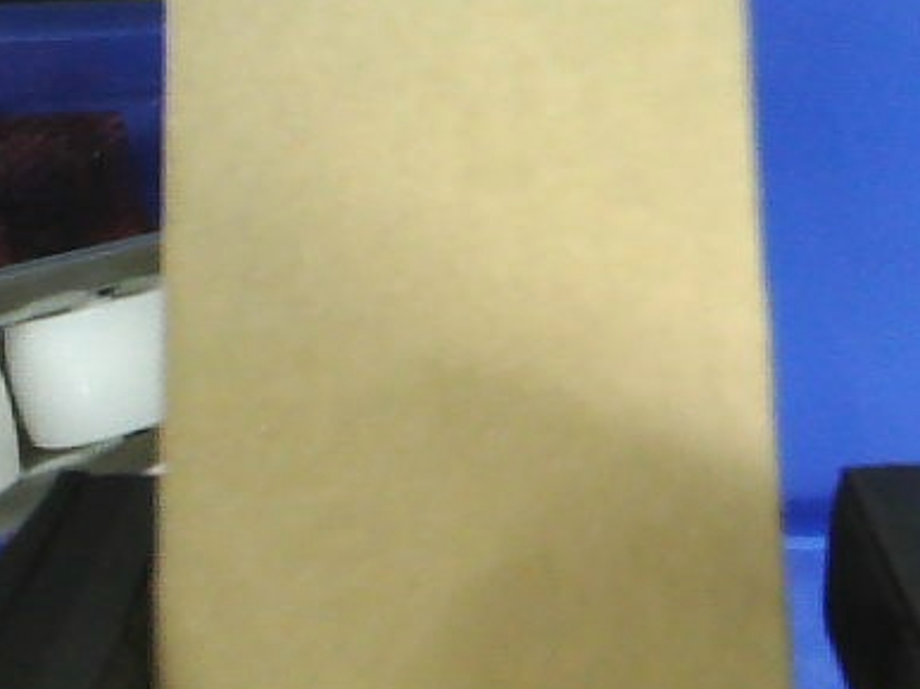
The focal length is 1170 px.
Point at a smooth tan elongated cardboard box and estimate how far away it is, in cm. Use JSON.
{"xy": [474, 590], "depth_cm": 9.2}
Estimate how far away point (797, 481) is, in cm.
29.3
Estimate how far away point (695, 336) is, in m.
0.095
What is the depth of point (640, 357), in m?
0.095
